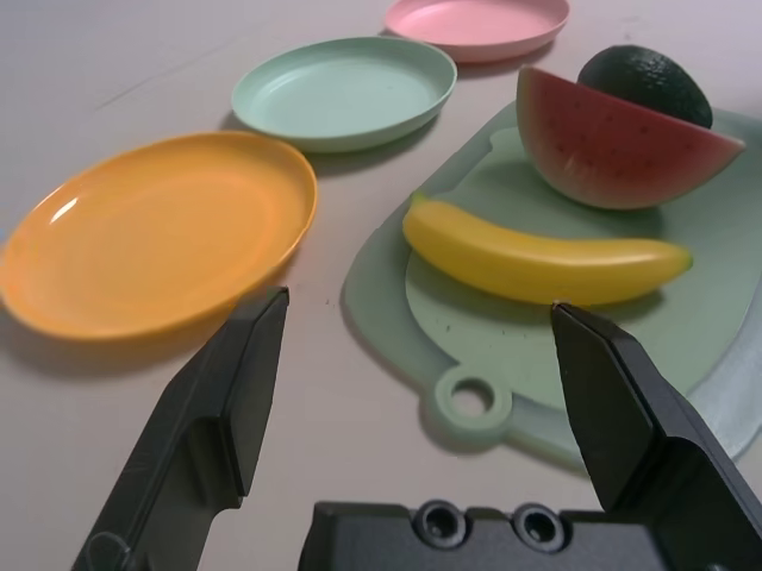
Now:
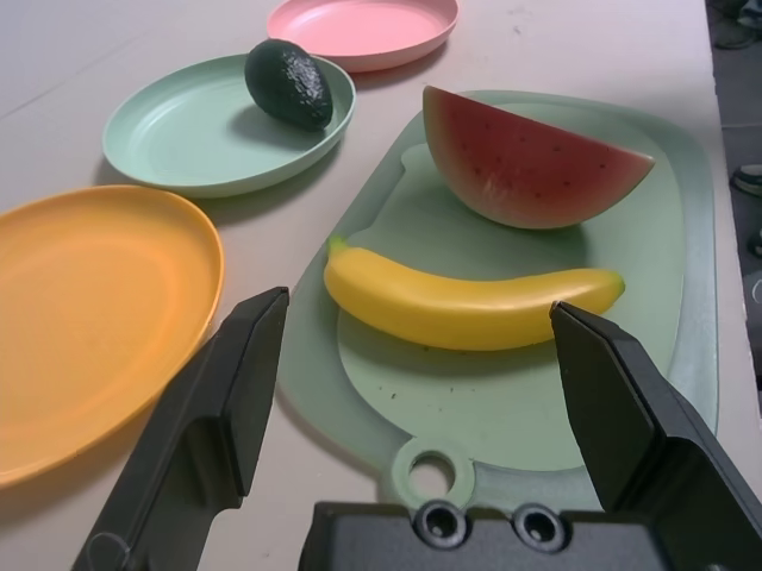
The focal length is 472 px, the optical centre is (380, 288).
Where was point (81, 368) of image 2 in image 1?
[188, 269]
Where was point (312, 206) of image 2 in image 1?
[401, 169]
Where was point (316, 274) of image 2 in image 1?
[397, 219]
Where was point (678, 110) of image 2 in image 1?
out of view
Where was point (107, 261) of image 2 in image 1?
[220, 191]
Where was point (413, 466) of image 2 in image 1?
[456, 389]
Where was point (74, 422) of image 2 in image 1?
[177, 308]
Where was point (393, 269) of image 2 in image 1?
[466, 218]
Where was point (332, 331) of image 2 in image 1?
[402, 270]
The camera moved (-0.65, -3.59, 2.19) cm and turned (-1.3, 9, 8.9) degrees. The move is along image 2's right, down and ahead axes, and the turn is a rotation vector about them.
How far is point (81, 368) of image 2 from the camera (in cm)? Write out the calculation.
In image 1: (188, 269)
Lens distortion: small
With the camera's turn undone = (188, 269) rotated by (1.3, -9, -8.9) degrees = (93, 295)
Parallax in y = 295 − 368 = -73 px
Pixels from centre = 295 − 288 = 7 px
Depth = (focal length × move down − pixels from centre × move ahead) ÷ parallax = (472 × (-3.59) − 7 × 2.19) ÷ (-73) = (-1694.48 − 15.33) ÷ (-73) = -1709.81 ÷ (-73) = 23.4 cm
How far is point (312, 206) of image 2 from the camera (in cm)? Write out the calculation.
In image 1: (401, 169)
Lens distortion: small
With the camera's turn undone = (401, 169) rotated by (1.3, -9, -8.9) degrees = (307, 160)
Parallax in y = 160 − 206 = -46 px
Pixels from centre = 160 − 288 = -128 px
Depth = (focal length × move down − pixels from centre × move ahead) ÷ parallax = (472 × (-3.59) − (-128) × 2.19) ÷ (-46) = (-1694.48 − (-280.32)) ÷ (-46) = -1414.16 ÷ (-46) = 30.7 cm
